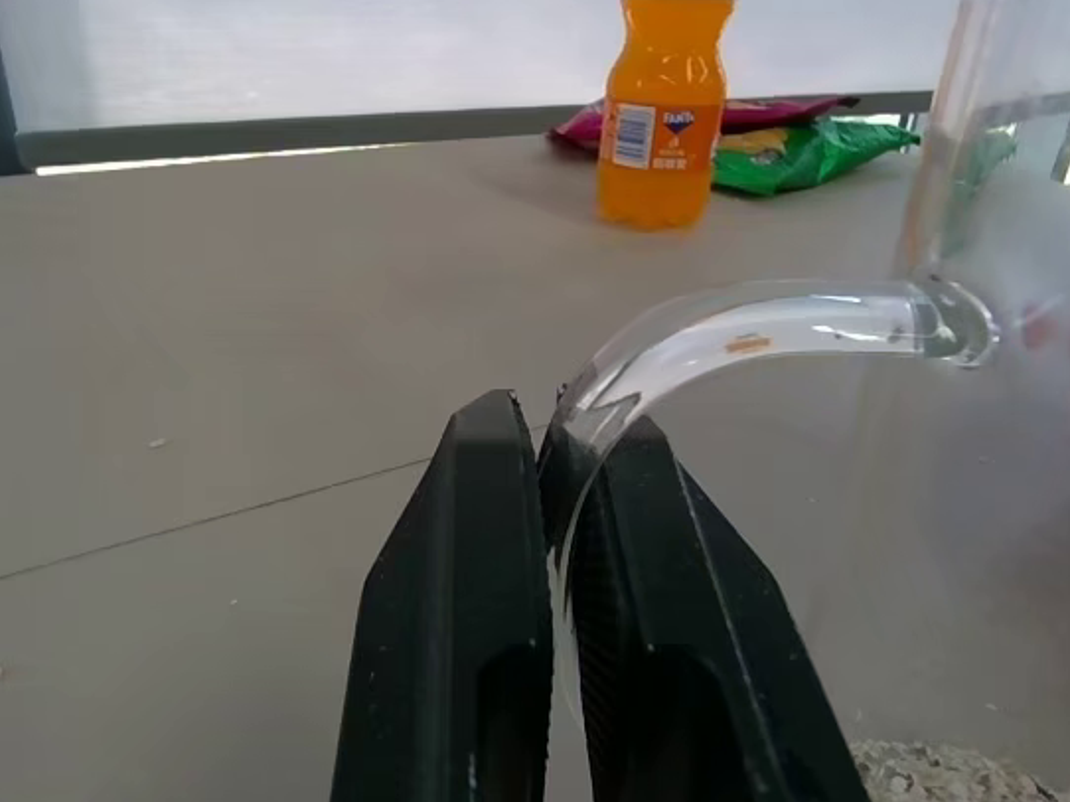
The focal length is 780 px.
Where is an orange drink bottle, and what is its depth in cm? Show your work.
Position in the image: (664, 68)
Opposite edges: (621, 54), (722, 71)
Size in the image = sqrt((722 - 621)^2 + (71 - 54)^2) = 102 px
True size ≈ 5.3 cm
Depth = focal length * true size / size in the image = 780 * 5.3 / 102 = 40.5 cm
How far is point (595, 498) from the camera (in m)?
0.073
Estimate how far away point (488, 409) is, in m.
0.083
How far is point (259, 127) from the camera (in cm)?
66.6
